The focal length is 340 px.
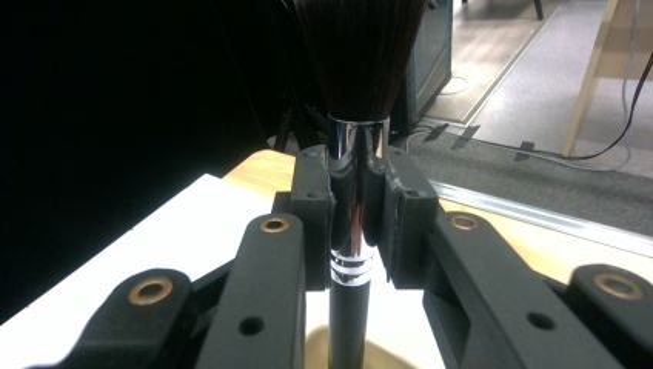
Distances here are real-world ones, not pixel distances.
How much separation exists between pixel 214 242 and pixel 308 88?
3.812ft

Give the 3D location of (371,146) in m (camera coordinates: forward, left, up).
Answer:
(0.087, -0.012, 0.010)

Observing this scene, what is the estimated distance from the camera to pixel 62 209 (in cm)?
64.2

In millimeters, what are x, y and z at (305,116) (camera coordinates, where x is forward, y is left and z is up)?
(1474, 89, 300)

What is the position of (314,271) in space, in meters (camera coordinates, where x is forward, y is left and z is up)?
(0.084, 0.003, -0.022)

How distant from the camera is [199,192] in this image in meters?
0.454

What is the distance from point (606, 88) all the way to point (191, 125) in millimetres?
1975

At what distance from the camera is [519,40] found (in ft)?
7.666

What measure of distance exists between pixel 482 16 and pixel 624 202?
2.302 m

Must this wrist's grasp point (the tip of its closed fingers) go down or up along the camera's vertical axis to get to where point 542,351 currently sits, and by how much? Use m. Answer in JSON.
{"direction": "down", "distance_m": 0.016}

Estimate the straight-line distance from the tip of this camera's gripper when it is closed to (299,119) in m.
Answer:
1.385

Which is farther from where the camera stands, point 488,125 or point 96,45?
point 488,125

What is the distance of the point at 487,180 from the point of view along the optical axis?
1.377 meters

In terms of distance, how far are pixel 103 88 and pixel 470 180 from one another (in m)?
1.293

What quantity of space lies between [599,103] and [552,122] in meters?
0.270

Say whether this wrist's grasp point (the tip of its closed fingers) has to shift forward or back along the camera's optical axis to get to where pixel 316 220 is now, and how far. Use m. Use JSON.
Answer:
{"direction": "back", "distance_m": 0.032}

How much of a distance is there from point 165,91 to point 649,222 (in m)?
1.525

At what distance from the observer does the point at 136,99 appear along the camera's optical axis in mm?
776

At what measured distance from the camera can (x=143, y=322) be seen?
2.10 inches

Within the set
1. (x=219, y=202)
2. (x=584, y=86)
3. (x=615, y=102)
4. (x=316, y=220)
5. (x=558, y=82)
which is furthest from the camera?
(x=558, y=82)

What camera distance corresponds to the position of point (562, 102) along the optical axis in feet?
5.509

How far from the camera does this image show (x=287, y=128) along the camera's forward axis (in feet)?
4.869

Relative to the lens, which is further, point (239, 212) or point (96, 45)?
point (96, 45)

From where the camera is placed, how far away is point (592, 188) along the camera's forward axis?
4.050ft

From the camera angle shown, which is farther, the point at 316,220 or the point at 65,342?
the point at 65,342

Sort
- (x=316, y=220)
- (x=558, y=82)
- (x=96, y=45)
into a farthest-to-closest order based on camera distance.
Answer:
(x=558, y=82)
(x=96, y=45)
(x=316, y=220)

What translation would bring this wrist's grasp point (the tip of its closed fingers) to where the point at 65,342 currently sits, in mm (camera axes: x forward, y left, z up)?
(201, 254, -143)
